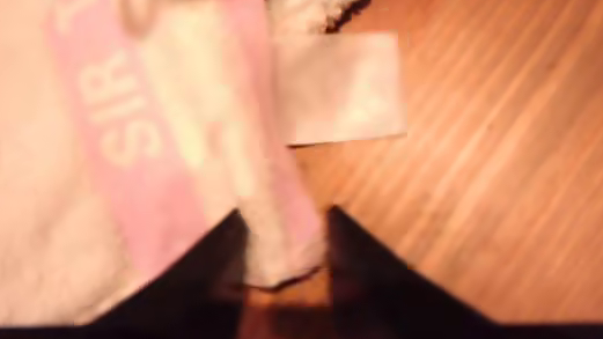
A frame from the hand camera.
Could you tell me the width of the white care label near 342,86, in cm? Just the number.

3.3

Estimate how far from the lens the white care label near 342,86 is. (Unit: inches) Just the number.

5.6

